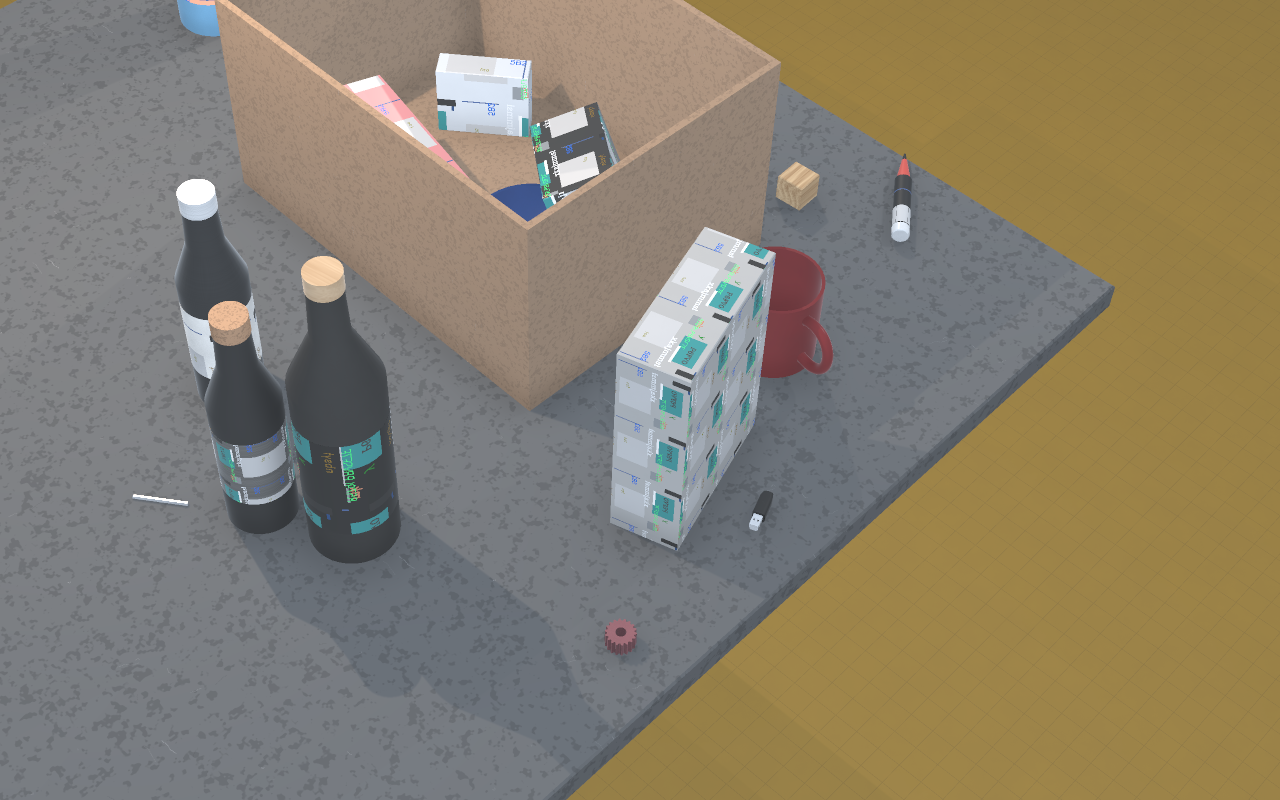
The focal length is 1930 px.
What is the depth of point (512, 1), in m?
1.896
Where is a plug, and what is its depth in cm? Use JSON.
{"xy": [761, 509], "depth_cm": 160.6}
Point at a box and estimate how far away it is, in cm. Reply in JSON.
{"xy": [689, 386], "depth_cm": 143.4}
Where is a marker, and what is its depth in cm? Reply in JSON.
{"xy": [902, 203], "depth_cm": 184.7}
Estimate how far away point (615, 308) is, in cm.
169.3
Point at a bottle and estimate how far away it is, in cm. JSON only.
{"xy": [248, 428], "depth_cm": 148.6}
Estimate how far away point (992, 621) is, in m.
2.303
